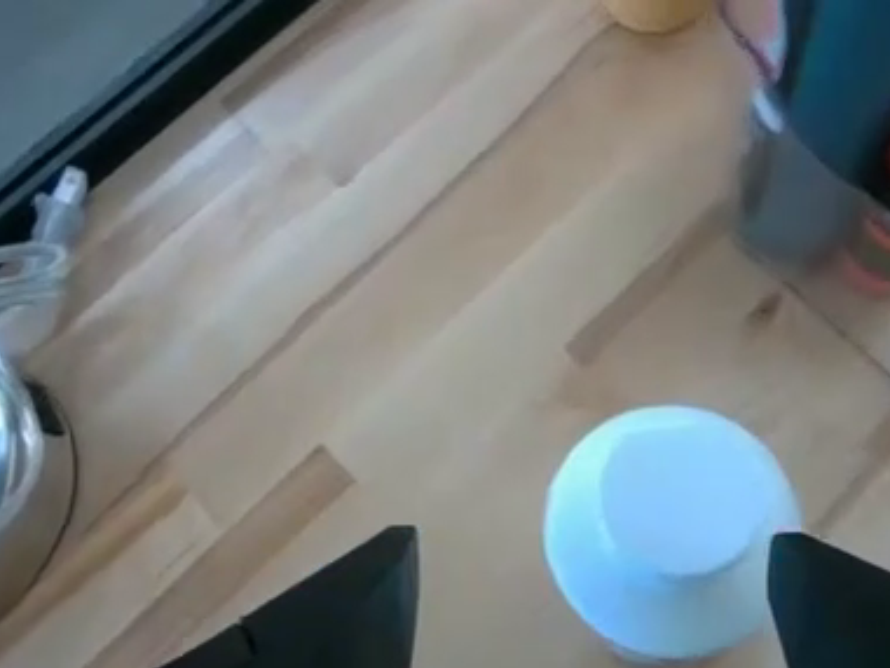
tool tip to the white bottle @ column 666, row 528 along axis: 1.3 centimetres
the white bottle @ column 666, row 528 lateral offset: right 1.2 centimetres
